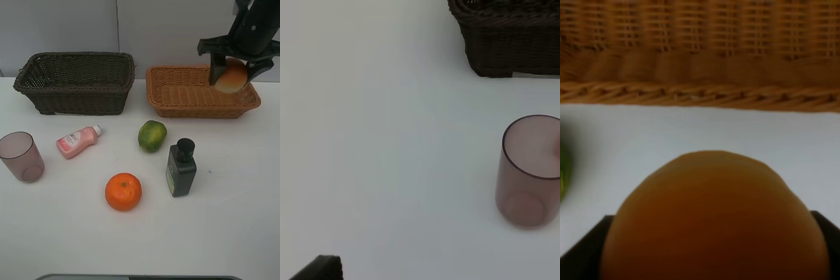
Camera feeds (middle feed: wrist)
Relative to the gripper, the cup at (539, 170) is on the right.
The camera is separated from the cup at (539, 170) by 0.384 metres.
